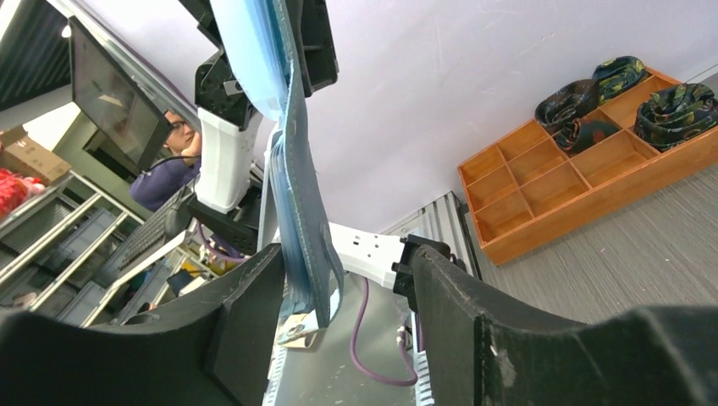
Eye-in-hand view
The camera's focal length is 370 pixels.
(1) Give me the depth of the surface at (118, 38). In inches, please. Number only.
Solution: 26.1
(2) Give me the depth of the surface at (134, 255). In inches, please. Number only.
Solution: 32.5
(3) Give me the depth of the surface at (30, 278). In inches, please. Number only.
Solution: 124.4
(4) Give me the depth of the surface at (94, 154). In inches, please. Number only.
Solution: 151.5
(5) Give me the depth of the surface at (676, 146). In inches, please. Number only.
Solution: 17.9
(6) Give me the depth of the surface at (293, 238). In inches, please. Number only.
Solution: 5.3
